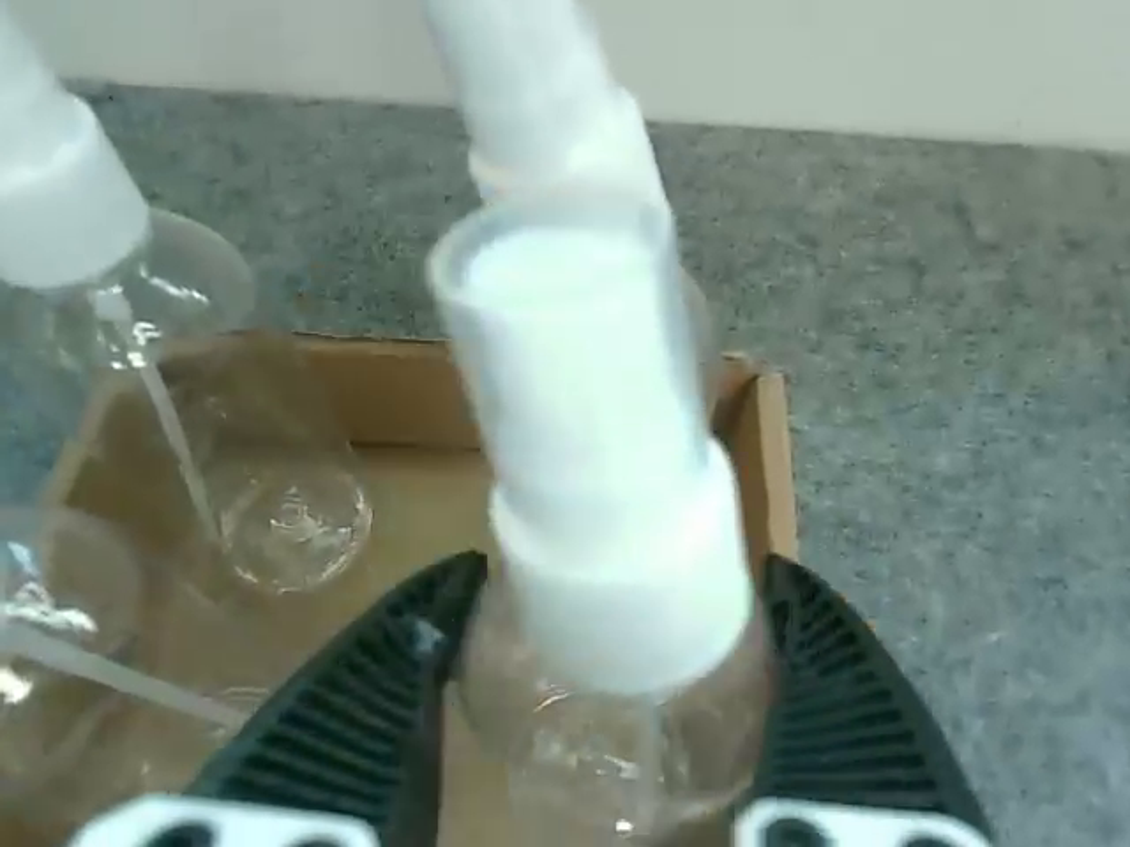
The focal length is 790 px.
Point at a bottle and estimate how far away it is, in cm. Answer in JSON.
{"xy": [131, 292], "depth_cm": 12.0}
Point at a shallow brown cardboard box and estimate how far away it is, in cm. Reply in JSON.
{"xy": [394, 392], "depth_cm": 19.6}
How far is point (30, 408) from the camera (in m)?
0.227
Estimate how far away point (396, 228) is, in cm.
26.0
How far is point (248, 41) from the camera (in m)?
0.285
